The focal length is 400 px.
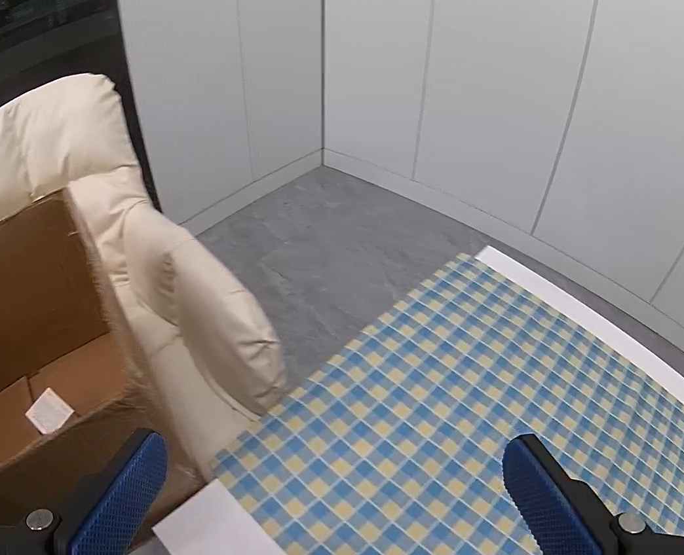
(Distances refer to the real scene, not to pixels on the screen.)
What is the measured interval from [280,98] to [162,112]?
0.465m

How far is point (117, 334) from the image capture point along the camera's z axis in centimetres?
21.3

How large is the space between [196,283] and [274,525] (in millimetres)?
243

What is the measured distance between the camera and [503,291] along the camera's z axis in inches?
19.24

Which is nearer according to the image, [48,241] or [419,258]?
[48,241]

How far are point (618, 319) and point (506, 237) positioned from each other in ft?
1.558

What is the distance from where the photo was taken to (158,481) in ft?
0.302

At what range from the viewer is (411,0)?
1023 millimetres

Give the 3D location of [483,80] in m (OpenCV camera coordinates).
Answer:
(0.419, -0.596, 1.047)

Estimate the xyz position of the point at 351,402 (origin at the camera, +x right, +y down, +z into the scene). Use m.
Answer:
(0.009, 0.118, 0.370)

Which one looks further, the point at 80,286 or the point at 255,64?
the point at 255,64

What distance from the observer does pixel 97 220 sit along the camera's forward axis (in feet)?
1.642

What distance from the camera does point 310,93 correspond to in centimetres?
141.1

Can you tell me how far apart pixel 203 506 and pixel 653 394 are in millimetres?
513

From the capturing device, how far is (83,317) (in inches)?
16.64

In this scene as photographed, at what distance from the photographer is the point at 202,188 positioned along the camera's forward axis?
1241 millimetres

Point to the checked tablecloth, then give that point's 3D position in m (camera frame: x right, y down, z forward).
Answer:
(427, 429), at (0.080, 0.140, 0.350)
